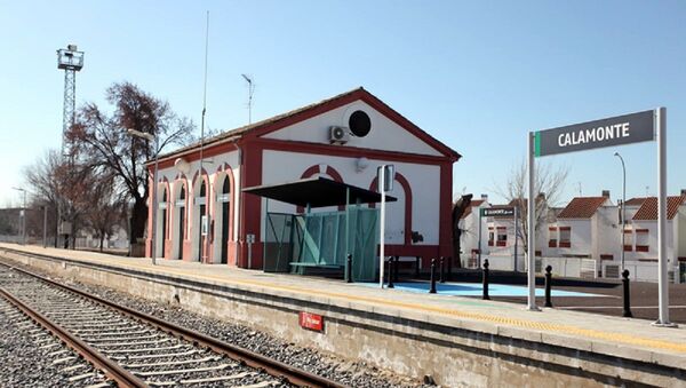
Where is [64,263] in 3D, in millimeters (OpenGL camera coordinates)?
(-13463, -3373, -33969)

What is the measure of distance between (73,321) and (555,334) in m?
11.5

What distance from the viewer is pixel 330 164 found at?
3200 centimetres

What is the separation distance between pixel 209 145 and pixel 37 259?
617 inches

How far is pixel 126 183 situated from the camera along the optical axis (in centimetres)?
5238

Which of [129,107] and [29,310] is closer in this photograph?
[29,310]

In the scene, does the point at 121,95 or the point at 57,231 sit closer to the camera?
the point at 121,95

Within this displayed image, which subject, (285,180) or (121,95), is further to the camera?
(121,95)

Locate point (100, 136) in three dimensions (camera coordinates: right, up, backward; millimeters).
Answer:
(-17975, 4229, -51969)

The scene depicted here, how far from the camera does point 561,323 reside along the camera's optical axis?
984 centimetres

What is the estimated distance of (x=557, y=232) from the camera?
67812 millimetres

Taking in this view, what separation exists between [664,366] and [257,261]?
2354cm

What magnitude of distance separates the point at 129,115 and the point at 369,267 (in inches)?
1461

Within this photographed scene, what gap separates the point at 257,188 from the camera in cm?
2336

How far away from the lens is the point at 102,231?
74250 millimetres

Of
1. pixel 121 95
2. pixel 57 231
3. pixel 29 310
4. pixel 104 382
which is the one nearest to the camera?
pixel 104 382

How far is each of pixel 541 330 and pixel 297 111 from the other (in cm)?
2423

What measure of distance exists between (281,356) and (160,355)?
1.88m

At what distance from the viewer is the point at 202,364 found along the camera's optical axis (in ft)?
33.3

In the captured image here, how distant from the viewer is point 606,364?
22.5 ft

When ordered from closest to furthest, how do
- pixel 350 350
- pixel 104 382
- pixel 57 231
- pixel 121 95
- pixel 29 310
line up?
pixel 104 382
pixel 350 350
pixel 29 310
pixel 121 95
pixel 57 231

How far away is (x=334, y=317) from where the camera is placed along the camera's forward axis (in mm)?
11242

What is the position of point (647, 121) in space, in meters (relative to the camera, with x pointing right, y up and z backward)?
(4.10, 0.97, -9.45)
